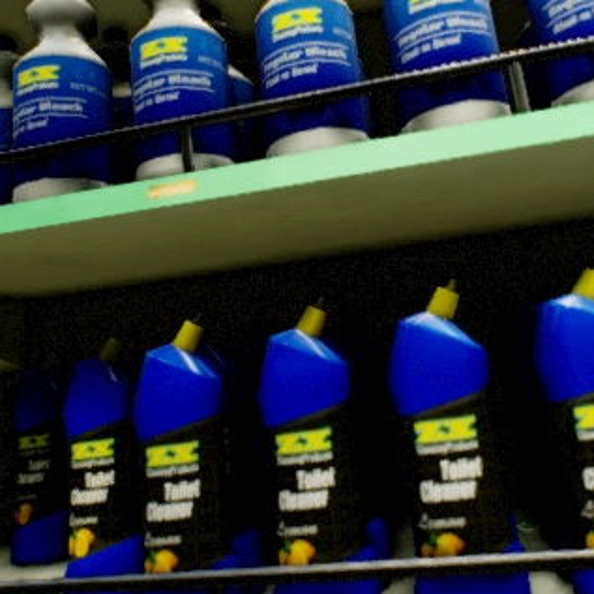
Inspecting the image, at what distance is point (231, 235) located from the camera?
1014 millimetres

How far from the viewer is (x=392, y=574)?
743mm

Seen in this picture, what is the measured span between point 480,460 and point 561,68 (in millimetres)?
533

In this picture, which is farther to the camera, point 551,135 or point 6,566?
point 6,566

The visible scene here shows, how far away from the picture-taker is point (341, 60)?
850 millimetres

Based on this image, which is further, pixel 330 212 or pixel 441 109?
pixel 330 212

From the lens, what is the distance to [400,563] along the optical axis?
29.3 inches

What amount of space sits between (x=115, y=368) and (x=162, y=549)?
32 cm

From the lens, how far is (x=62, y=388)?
1.32 m

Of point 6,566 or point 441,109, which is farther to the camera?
point 6,566

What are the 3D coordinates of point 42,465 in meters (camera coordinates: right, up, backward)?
(-0.52, -0.33, -1.30)

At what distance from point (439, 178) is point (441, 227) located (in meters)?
0.37

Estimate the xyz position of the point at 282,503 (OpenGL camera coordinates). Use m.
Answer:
(-0.02, -0.26, -0.83)

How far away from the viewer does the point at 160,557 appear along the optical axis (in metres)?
0.85

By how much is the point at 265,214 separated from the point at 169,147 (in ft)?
0.57

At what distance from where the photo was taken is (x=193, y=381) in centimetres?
85

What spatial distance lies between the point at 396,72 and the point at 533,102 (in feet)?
1.05

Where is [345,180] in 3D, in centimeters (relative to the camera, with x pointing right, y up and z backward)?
(6, 15, -75)

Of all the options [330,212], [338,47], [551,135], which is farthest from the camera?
[330,212]

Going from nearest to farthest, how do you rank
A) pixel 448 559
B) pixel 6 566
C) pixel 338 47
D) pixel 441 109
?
pixel 448 559, pixel 441 109, pixel 338 47, pixel 6 566

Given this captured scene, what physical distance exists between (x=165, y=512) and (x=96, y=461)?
23 cm

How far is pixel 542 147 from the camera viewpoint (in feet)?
2.29

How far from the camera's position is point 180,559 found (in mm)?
841
